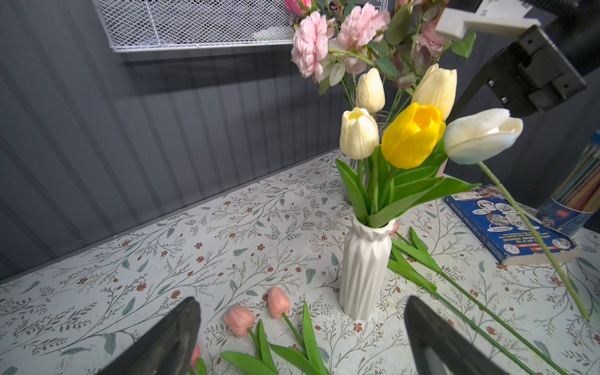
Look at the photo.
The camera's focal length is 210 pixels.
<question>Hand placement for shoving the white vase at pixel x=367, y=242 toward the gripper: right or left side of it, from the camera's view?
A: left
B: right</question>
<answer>B: right</answer>
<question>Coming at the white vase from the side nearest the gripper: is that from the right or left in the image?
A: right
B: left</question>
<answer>B: left</answer>
